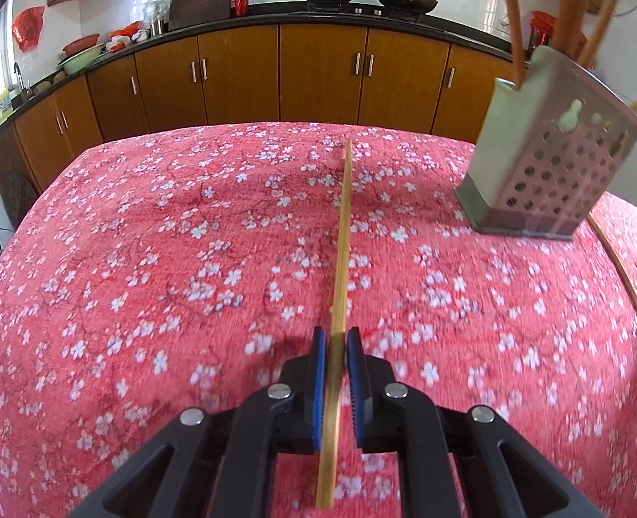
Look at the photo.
**need distance the surface at (431, 170) to the surface at (243, 126)**
Close to 20.0 cm.

**dist the surface at (430, 118) to the surface at (160, 125)?**
The distance is about 140.1 cm.

**What depth does the camera see the surface at (223, 382) at?**
Around 11.1 cm.

**dist the surface at (223, 382) to the surface at (511, 98)?**
They're about 22.3 cm apart.

**What is the distance between the camera and the surface at (250, 52)?**
97.8 cm.

